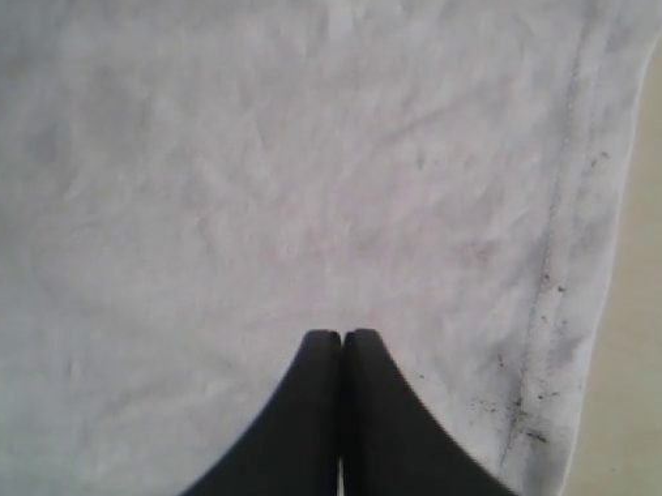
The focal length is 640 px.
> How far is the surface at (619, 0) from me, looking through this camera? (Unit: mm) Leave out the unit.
183
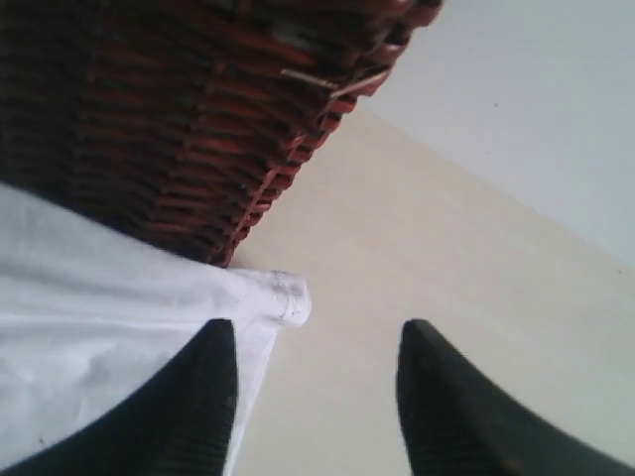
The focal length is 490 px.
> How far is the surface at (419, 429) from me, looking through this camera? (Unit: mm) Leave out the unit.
94
